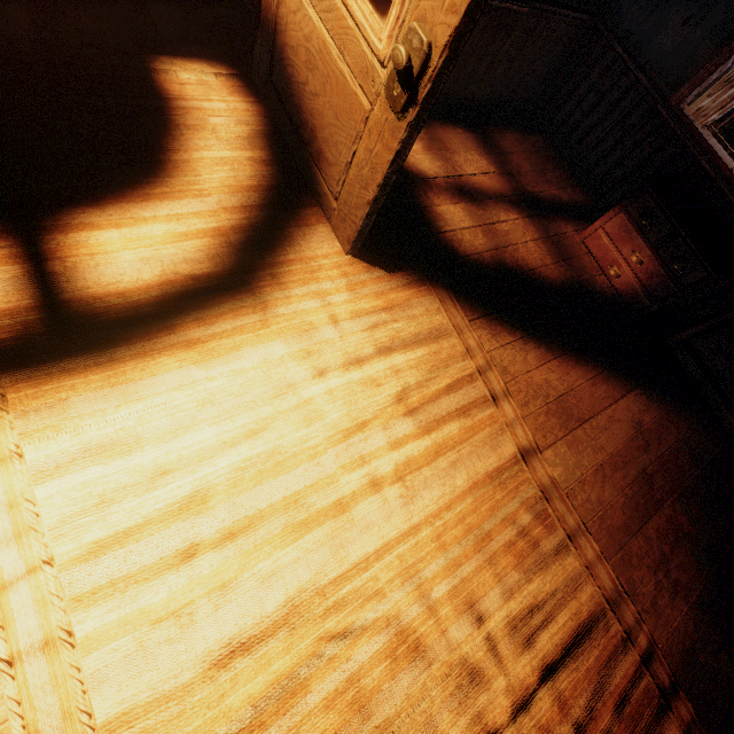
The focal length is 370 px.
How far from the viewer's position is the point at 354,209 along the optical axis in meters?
2.10

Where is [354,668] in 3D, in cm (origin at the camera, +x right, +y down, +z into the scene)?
(-5, 126, 154)

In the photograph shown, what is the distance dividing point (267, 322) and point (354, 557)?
125cm

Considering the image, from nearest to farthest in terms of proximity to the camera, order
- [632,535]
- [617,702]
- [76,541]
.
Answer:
[76,541]
[617,702]
[632,535]

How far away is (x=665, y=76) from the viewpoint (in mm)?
3178

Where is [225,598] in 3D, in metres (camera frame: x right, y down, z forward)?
(-0.57, 0.92, 1.47)

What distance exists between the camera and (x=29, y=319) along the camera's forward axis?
5.24 feet

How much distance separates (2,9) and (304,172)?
6.32 ft

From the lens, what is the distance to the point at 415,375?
2193 millimetres

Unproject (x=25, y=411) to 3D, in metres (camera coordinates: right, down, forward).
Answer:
(-1.37, 0.18, 1.47)

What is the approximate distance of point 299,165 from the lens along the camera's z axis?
8.16 feet

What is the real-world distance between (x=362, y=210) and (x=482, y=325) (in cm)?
117

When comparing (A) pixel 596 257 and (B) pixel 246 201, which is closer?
(B) pixel 246 201

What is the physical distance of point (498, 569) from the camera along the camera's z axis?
1930 millimetres

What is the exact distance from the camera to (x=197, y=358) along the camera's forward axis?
70.1 inches

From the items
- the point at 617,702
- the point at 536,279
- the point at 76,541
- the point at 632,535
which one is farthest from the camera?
the point at 536,279

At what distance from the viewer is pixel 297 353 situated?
1976 mm

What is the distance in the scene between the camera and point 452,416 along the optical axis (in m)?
2.18

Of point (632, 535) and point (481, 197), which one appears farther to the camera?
point (481, 197)

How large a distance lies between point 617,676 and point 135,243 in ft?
11.2

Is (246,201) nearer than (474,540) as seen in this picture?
No

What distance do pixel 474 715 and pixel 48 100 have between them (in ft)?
12.4

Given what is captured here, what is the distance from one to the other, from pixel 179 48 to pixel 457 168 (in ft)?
7.29
